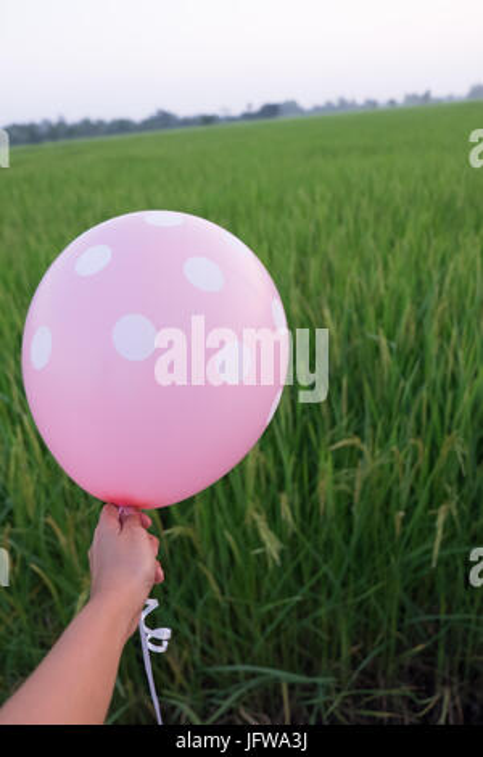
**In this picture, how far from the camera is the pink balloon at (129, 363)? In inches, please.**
approx. 29.0 in

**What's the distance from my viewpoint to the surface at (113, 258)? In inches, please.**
approx. 29.8 in

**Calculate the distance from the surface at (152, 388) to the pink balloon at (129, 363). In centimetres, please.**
approx. 3.2 cm

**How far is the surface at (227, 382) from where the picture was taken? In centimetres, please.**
approx. 76.6 cm

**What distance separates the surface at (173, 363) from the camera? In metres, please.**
approx. 0.743 m

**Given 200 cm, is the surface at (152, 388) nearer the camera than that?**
yes

